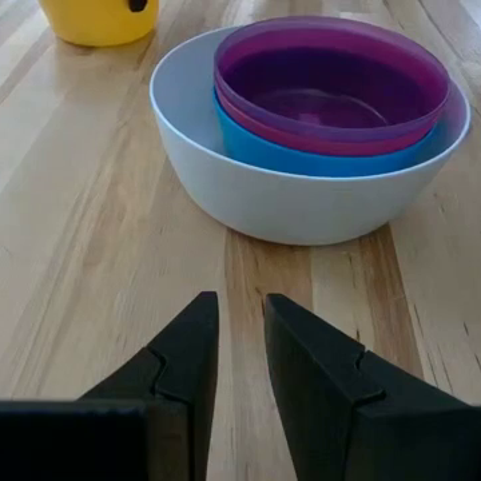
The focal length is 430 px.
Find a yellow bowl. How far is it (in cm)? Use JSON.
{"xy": [90, 22], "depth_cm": 37.2}
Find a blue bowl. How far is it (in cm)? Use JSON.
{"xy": [253, 151], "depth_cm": 20.3}
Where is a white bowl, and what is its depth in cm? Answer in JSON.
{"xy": [283, 207], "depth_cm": 18.9}
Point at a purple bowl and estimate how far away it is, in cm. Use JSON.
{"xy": [325, 75], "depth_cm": 27.6}
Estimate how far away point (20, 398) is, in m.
0.172
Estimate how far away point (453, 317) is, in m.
0.196
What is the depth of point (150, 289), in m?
0.208
